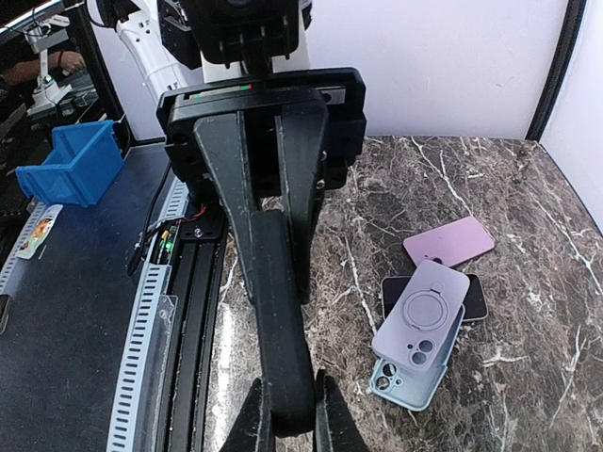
Find the distance between pixel [277, 106] and the camera.
A) 5.1 inches
B) 8.5 inches
C) 23.7 inches
D) 14.2 inches
A
Out of pixel [436, 153] and pixel [468, 265], which is closer in?
A) pixel [468, 265]
B) pixel [436, 153]
A
What's the depth to pixel [171, 120]?
A) 8.1 inches
B) 20.5 inches
C) 5.1 inches
D) 12.9 inches
C
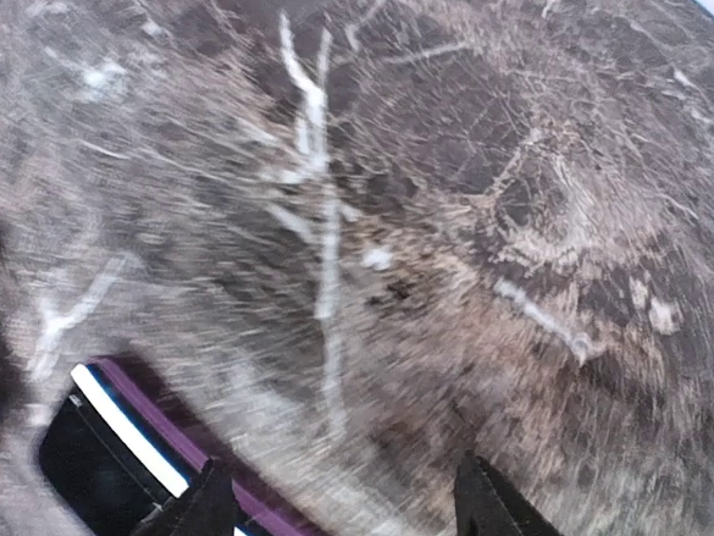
Find the distance between pixel [1, 150] and the camera.
A) 3.2 inches
B) 6.4 inches
B
Out of pixel [160, 471] and pixel [278, 49], which is closer in?
A) pixel [160, 471]
B) pixel [278, 49]
A
What's the depth to pixel [591, 396]?
A) 8.4 inches
B) 4.9 inches
C) 2.8 inches
D) 14.4 inches
B
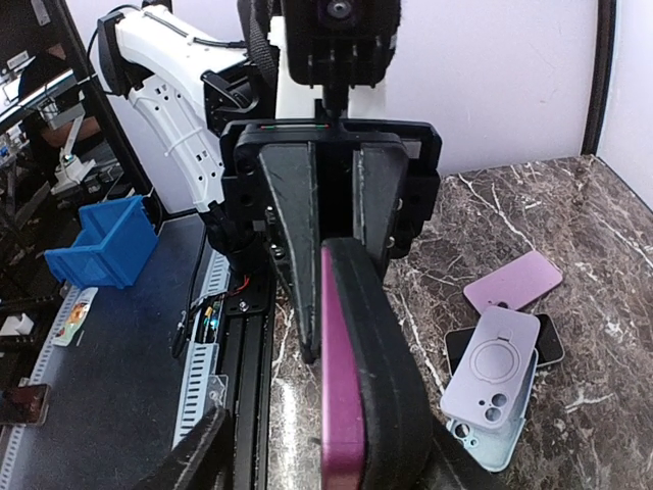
Find the distance between pixel [467, 43] and the camera.
A) 41.4 inches
B) 10.0 inches
C) 84.3 inches
D) 20.3 inches
D
Out of pixel [553, 96] and pixel [130, 386], which is closer in?
A) pixel [130, 386]
B) pixel [553, 96]
A
What's the depth to pixel [224, 330]?
A) 11.3 inches
B) 19.3 inches
C) 32.8 inches
D) 55.9 inches
B
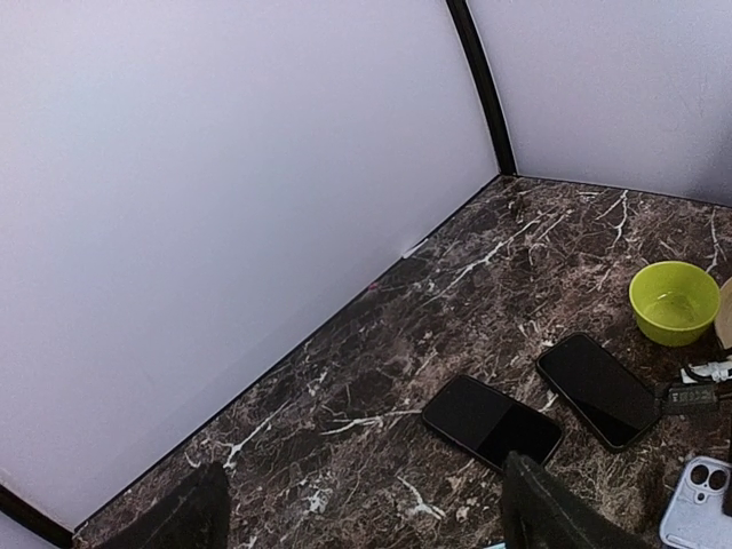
Find the distance between pixel [316, 125] and the camera.
A) 66.0 inches
B) 111.8 inches
C) 39.0 inches
D) 23.0 inches
D
Out of pixel [361, 170] and pixel [187, 406], which is closer in?
A) pixel [187, 406]
B) pixel [361, 170]
A
What's the depth to pixel [514, 141]?
A) 18.0 inches
B) 59.1 inches
C) 32.6 inches
C
